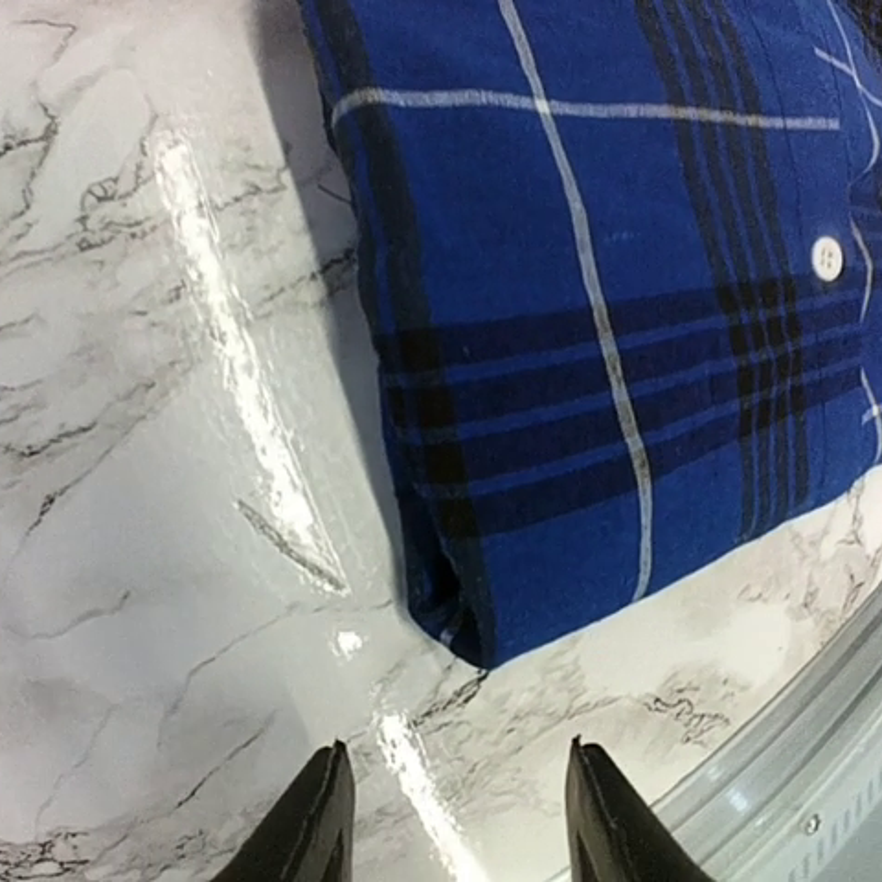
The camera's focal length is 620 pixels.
[request] What is the camera-relative position of the white button, in centimeters, with the axes x right, y down, z forward?
[reply] (10.9, -5.8, 15.1)
